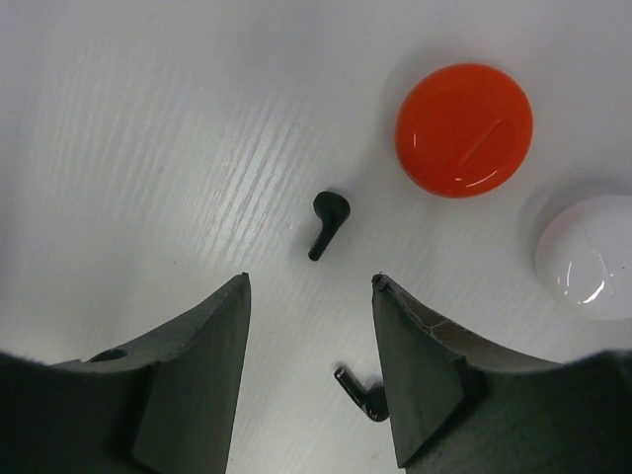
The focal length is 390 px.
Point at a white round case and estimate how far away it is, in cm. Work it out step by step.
Position in the image: (587, 258)
Opposite edges: (583, 200), (583, 313)
Span in the image = 313 - 200 = 113 px
Physical span ≈ 4.5 cm
Depth = focal length × physical span / span in the image = 390 × 4.5 / 113 = 15.5 cm
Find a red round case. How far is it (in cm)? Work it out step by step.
Position in the image: (463, 128)
Opposite edges: (395, 130), (531, 130)
Span in the image = 531 - 395 = 136 px
Physical span ≈ 4.8 cm
Depth = focal length × physical span / span in the image = 390 × 4.8 / 136 = 13.8 cm
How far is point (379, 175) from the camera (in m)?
0.166
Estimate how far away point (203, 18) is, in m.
0.160
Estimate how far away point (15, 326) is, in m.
0.220
